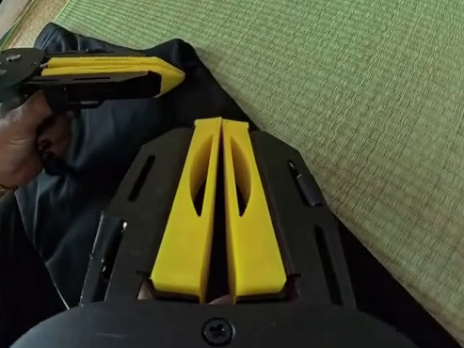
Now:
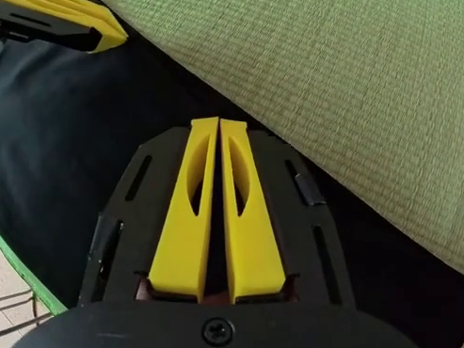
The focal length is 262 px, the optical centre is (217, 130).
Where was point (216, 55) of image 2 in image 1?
[426, 250]
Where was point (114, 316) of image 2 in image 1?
on the gripper
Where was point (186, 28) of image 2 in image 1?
[388, 198]
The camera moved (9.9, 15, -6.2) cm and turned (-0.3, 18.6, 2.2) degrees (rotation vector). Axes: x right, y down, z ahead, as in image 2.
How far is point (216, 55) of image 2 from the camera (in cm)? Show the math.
Match in image 1: (426, 250)
Lens distortion: too large to triangulate
Estimated depth: about 24.3 cm
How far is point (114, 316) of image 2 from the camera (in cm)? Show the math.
Match in image 1: it moves with the camera, so can't triangulate
Estimated depth: about 4.6 cm
